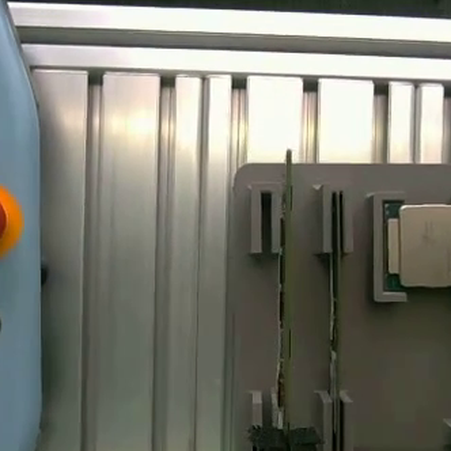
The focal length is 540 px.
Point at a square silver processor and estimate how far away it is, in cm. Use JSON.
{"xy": [436, 256], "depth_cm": 27.9}
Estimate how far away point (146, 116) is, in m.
0.296
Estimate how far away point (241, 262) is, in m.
0.292
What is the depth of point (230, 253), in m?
0.299
